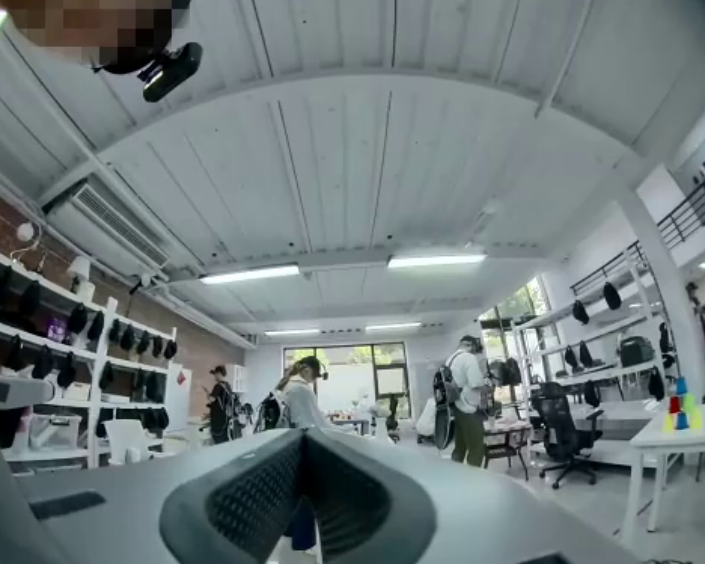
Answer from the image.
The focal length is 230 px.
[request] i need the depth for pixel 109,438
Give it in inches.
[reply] Pixel 109,438 sits 34.4 inches from the camera.
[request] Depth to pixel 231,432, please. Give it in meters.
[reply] The z-distance from the camera to pixel 231,432 is 2.763 meters.
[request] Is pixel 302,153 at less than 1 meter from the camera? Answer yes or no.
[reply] no
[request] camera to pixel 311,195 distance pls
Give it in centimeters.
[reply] Pixel 311,195 sits 206.4 centimeters from the camera.
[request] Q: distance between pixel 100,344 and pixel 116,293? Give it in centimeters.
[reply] The straight-line distance between pixel 100,344 and pixel 116,293 is 116.1 centimeters.
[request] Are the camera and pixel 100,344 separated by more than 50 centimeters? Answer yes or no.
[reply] yes
